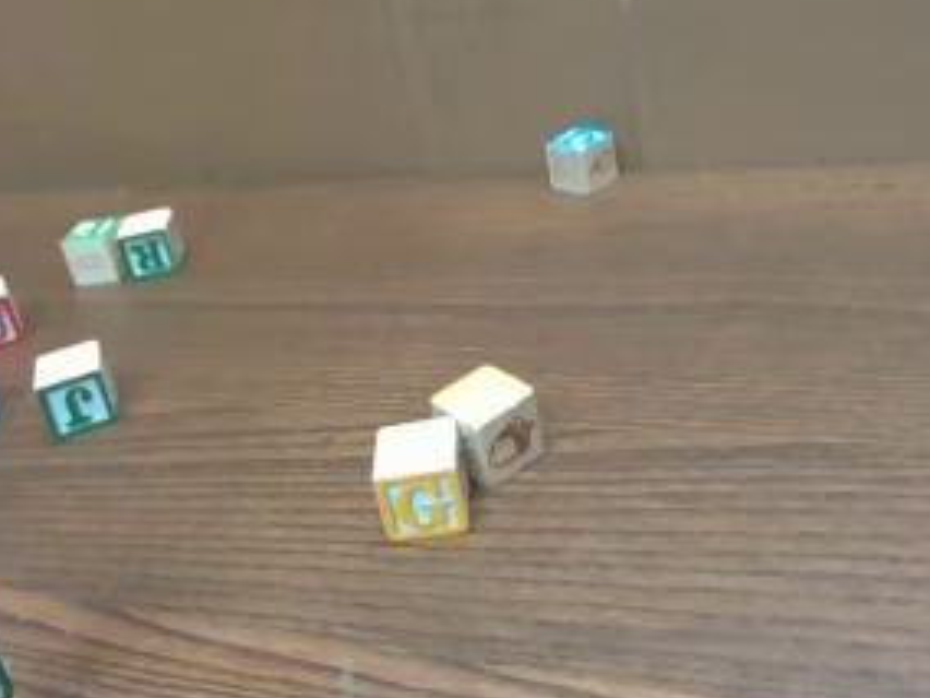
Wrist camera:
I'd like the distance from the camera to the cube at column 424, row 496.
37.6 centimetres from the camera.

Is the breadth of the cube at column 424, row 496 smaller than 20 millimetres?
No

